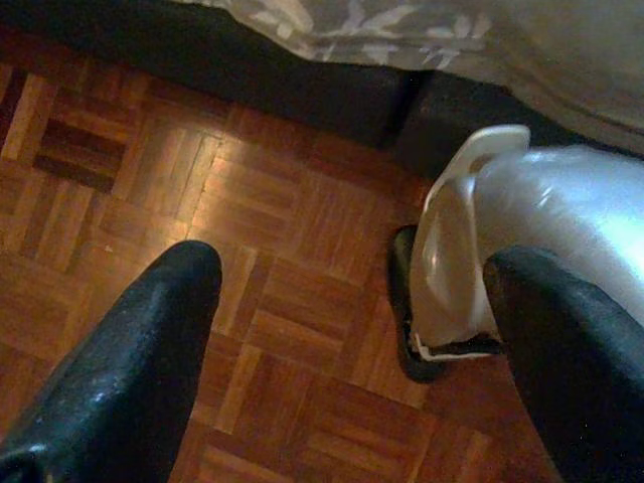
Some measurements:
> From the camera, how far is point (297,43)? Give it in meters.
around 0.296m
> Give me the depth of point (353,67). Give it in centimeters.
around 31.5cm
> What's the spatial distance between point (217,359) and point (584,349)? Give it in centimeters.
around 57.9cm
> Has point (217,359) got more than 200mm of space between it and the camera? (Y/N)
Y
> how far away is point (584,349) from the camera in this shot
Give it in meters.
around 0.067m
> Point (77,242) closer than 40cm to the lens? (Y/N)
N
